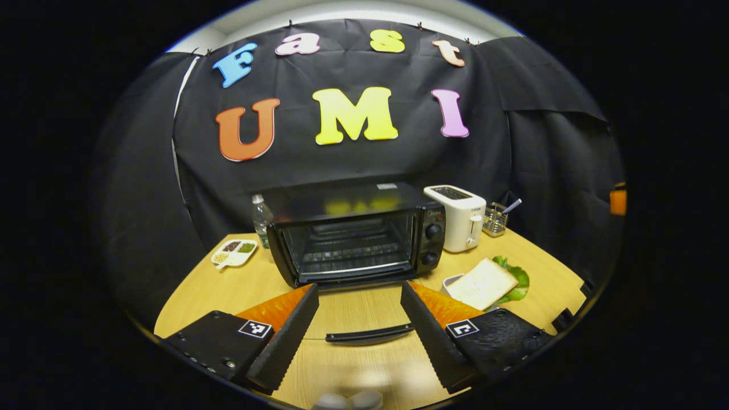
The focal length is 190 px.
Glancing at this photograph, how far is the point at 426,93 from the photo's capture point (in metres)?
0.634

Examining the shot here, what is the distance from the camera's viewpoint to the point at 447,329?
64 millimetres

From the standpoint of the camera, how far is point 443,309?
9.0 centimetres

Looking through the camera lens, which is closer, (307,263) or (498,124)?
(307,263)

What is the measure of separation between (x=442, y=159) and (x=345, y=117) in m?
0.459

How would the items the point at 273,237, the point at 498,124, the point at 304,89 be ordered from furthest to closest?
1. the point at 498,124
2. the point at 304,89
3. the point at 273,237

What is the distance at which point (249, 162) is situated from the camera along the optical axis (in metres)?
0.607

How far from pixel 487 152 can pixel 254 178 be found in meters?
1.088

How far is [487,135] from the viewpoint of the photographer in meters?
0.693

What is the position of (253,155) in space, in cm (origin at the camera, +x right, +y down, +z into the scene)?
(-43.5, -23.9, 60.8)

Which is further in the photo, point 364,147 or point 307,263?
point 364,147

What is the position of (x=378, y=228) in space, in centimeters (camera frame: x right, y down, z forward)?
(4.7, 6.5, 50.4)

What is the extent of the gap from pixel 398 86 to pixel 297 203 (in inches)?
28.21

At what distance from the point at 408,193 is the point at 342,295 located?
285mm

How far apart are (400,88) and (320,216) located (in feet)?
2.437

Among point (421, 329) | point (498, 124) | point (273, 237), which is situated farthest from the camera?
point (498, 124)

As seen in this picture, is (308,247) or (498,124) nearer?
(308,247)

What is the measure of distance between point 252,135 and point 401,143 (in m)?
0.616

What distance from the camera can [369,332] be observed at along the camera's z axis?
0.220m

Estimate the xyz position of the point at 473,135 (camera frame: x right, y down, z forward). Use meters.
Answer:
(0.544, -0.403, 0.696)

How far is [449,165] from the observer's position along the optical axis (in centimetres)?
72.8

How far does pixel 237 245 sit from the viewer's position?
1.572 ft

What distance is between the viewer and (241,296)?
305 millimetres
